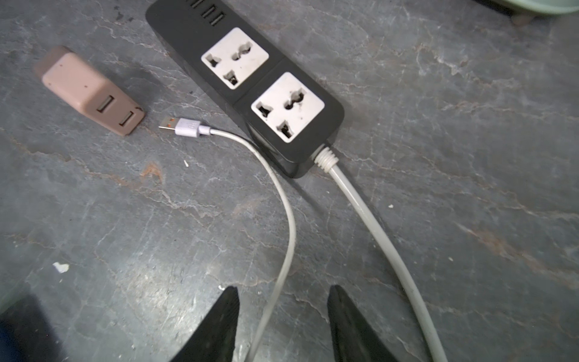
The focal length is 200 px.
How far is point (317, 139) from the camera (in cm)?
12.0
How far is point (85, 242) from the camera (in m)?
0.141
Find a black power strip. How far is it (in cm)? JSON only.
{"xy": [250, 81], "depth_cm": 13.0}
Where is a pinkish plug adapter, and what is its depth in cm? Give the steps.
Pixel: (87, 90)
Endpoints: (75, 109), (102, 74)
Size in the image = sqrt((102 - 75)**2 + (109 - 74)**2) = 44 px
True size ~ 2.6 cm
Distance = focal length * true size / size in the image = 200 * 2.6 / 44 = 11.8 cm
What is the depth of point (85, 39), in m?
0.182
